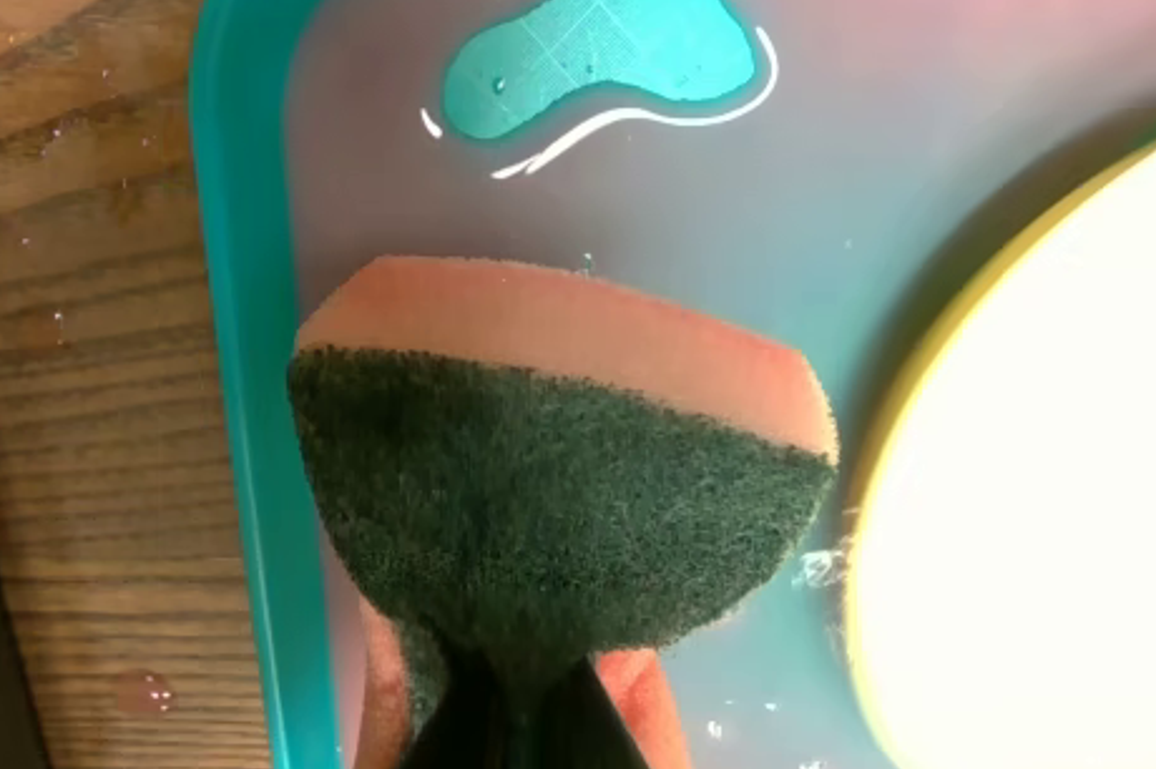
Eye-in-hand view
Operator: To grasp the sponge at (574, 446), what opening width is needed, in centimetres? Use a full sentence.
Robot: Edge to edge, the sponge at (574, 446) spans 5.4 cm.
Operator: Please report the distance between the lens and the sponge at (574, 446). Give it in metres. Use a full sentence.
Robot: The sponge at (574, 446) has a depth from the camera of 0.080 m.
